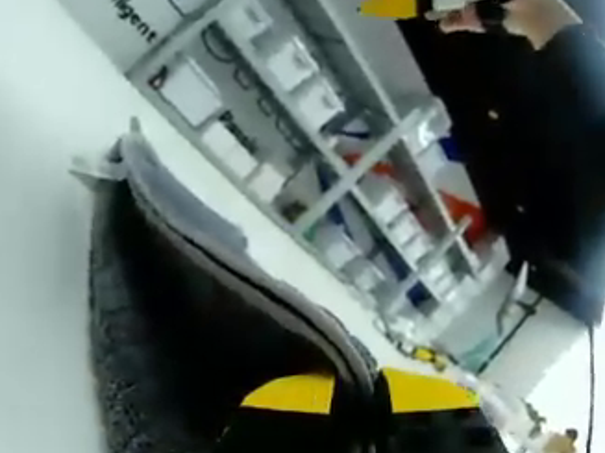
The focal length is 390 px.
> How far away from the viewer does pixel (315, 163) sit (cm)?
That's 338.0 centimetres.
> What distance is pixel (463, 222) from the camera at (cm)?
Approximately 384.7 centimetres.
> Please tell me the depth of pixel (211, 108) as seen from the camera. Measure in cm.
239.2 centimetres.
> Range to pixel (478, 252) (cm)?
Around 483.0 centimetres.
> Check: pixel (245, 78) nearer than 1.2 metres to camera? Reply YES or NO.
NO
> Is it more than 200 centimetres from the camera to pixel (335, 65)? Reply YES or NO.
YES
